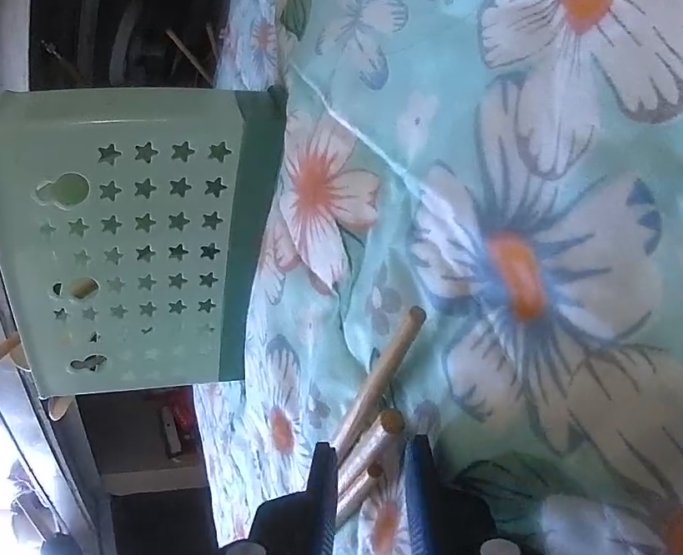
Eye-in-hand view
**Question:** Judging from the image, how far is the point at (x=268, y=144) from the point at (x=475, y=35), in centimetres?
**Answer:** That's roughly 12.9 cm.

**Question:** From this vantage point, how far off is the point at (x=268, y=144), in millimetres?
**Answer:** It's roughly 221 mm from the lens.

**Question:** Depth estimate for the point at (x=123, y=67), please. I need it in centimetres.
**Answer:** It's about 69.1 cm away.

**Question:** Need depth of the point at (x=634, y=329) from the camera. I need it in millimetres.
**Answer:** 72 mm, roughly.

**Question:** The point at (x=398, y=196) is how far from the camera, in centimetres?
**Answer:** Somewhere near 13.6 cm.

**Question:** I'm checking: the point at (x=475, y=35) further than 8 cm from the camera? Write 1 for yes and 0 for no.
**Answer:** 1

